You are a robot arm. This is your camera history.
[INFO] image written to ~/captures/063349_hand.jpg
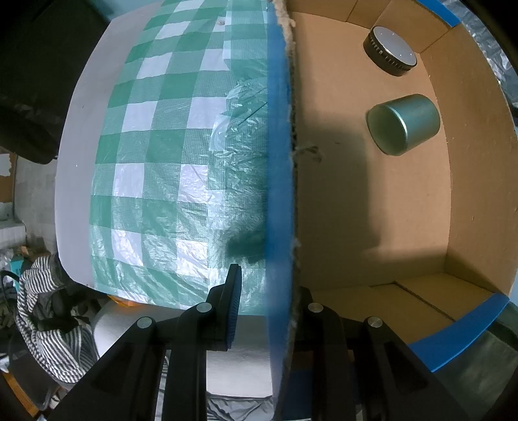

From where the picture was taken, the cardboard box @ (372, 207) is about 168 mm away.
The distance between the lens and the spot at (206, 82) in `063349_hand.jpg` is 167 mm.
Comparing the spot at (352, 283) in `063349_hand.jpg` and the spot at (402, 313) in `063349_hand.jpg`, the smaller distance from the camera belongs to the spot at (402, 313) in `063349_hand.jpg`.
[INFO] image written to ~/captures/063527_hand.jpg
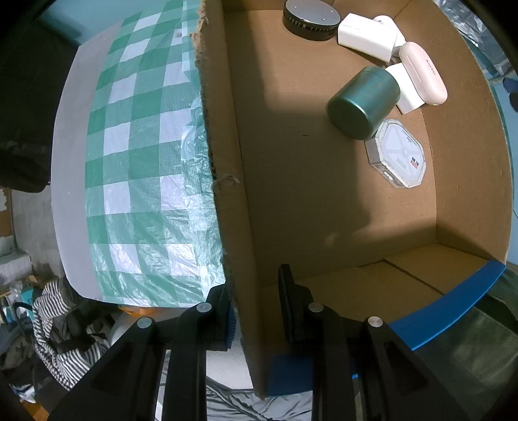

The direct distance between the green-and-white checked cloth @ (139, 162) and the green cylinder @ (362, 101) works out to 221 mm.
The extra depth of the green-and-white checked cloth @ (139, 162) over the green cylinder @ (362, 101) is 70 mm.
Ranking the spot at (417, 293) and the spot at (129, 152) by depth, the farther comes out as the spot at (129, 152).
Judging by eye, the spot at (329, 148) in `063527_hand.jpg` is 161 mm from the camera.
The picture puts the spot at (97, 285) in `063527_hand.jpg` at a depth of 192 mm.
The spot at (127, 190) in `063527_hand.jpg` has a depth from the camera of 185 mm.
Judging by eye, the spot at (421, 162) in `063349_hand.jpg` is 165 mm from the camera.
